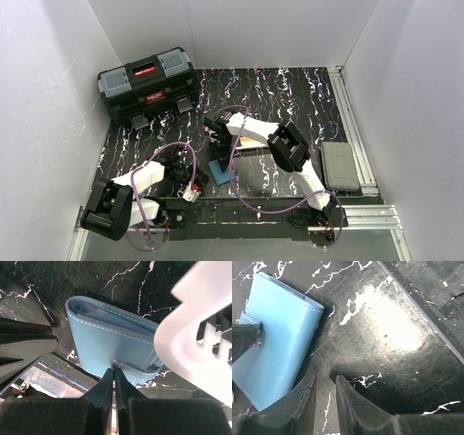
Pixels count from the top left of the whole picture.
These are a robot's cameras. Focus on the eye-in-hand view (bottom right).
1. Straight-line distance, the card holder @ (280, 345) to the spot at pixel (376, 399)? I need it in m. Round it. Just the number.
0.08
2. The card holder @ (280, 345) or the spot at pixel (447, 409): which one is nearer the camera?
spot at pixel (447, 409)
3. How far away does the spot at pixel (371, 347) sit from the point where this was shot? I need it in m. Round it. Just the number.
0.14
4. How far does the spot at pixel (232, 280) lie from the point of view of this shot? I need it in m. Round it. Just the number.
0.21
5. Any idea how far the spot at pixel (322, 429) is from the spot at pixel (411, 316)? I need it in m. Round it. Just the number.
0.11
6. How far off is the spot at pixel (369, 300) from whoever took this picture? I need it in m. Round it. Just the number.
0.14
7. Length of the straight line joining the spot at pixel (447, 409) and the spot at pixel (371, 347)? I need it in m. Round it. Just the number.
0.06
